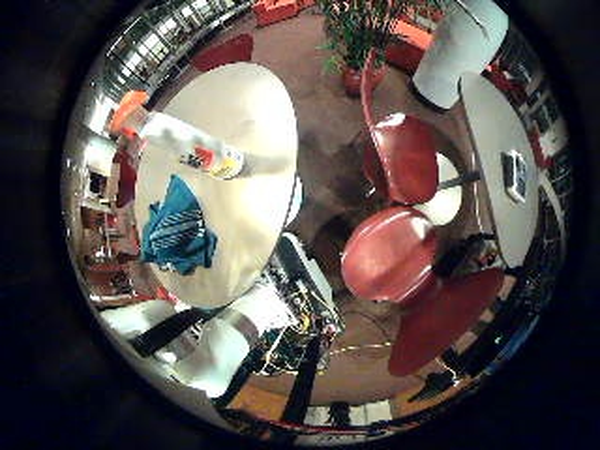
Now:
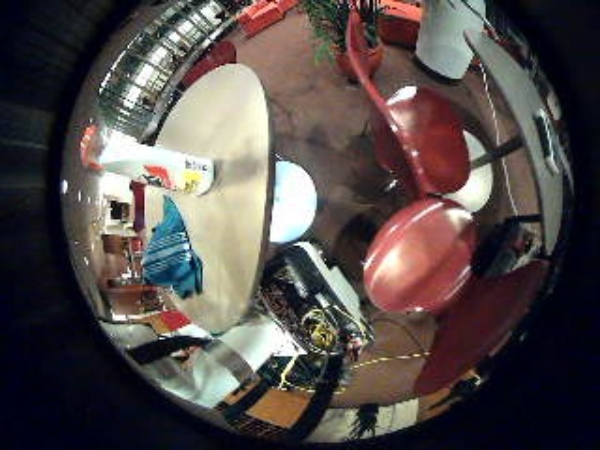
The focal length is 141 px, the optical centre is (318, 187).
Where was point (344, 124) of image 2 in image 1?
[336, 133]
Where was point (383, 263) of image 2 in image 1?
[357, 255]
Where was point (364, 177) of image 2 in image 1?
[346, 183]
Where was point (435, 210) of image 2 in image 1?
[404, 217]
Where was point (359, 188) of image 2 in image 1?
[340, 192]
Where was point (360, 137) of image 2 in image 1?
[349, 147]
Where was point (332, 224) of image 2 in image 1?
[313, 220]
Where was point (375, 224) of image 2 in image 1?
[350, 225]
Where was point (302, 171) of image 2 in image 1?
hidden
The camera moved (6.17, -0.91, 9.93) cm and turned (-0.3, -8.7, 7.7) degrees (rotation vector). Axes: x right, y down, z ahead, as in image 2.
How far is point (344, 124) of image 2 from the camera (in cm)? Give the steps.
In image 1: (336, 133)
Lens distortion: small
Without the rotation = (336, 133) rotated by (0.3, 8.7, -7.7) degrees = (351, 127)
Shift in x = 351 - 344 = 7 px, too small to triangulate
Estimated depth: about 104.9 cm
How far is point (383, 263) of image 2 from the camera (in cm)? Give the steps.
In image 1: (357, 255)
Lens distortion: too large to triangulate
Estimated depth: about 47.0 cm
